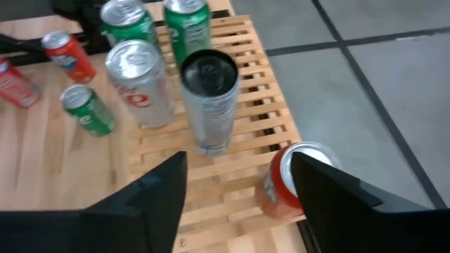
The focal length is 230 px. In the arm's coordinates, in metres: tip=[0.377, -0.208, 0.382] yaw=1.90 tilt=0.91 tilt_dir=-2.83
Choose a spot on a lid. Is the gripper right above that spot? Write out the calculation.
Lid: pixel (208, 71)
Going straight down, the gripper lands at: (227, 226)
Error right in the picture ≈ -0.023 m
Error up in the picture ≈ 0.106 m
Picture right, in the arm's axes = (cos(yaw), sin(yaw)) = (cos(1.90), sin(1.90)) = (-0.323, 0.946)
Picture up, in the arm's axes = (-sin(yaw), cos(yaw)) = (-0.946, -0.323)
Move = error right × picture right + error up × picture up = -0.023 × (-0.323, 0.946) + 0.106 × (-0.946, -0.323) = (-0.093, -0.056) m
New position = tip + move = (0.377, -0.208) + (-0.093, -0.056) = (0.284, -0.264) m
Length of the move = √((-0.093)² + (-0.056)²) = 0.109 m
Lined up (within 0.02 m)? 0.109 ≥ 0.02, so no
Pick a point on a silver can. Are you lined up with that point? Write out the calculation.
Silver can: pixel (135, 62)
Going straight down, the gripper lands at: (227, 226)
Error right in the picture ≈ -0.105 m
Error up in the picture ≈ 0.146 m
Picture right, in the arm's axes = (cos(yaw), sin(yaw)) = (cos(1.90), sin(1.90)) = (-0.323, 0.946)
Picture up, in the arm's axes = (-sin(yaw), cos(yaw)) = (-0.946, -0.323)
Move = error right × picture right + error up × picture up = -0.105 × (-0.323, 0.946) + 0.146 × (-0.946, -0.323) = (-0.104, -0.146) m
New position = tip + move = (0.377, -0.208) + (-0.104, -0.146) = (0.273, -0.354) m
Length of the move = √((-0.104)² + (-0.146)²) = 0.179 m
Lined up (within 0.02 m)? 0.179 ≥ 0.02, so no
